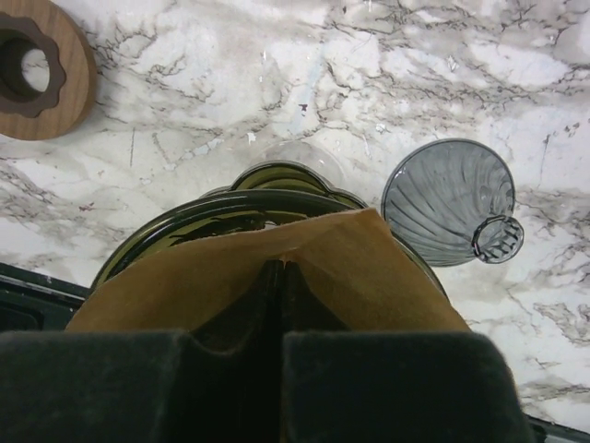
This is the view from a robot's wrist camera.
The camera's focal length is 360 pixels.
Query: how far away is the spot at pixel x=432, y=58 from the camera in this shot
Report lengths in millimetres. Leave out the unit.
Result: 267
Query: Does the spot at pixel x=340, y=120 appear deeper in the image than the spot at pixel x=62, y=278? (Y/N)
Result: N
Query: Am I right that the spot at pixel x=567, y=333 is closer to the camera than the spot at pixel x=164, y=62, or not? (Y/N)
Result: N
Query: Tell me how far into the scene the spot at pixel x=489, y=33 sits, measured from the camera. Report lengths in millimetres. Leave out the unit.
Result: 262
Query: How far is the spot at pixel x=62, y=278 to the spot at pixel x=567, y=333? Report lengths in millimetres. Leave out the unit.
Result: 471
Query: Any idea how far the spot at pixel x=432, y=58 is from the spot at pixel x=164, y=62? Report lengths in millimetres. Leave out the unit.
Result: 201
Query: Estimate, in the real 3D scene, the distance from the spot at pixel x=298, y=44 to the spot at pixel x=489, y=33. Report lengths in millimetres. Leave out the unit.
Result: 140
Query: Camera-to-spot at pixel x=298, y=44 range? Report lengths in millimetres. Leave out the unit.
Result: 265
